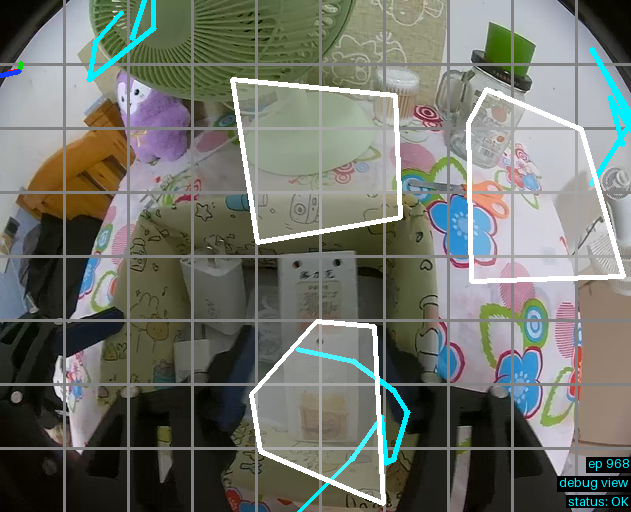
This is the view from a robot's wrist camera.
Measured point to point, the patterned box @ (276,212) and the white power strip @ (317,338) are 3.0 in apart.
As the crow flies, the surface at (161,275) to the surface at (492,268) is 11.8 in.
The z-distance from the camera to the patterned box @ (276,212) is 5.3 in.
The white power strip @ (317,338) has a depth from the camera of 5.4 in.
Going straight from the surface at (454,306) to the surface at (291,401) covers 6.2 in.
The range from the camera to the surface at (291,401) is 5.0 in.
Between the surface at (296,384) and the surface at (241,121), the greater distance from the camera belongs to the surface at (241,121).
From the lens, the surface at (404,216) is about 4.7 in away.
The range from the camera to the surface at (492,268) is 7.6 in.
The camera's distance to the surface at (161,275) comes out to 6.6 in.
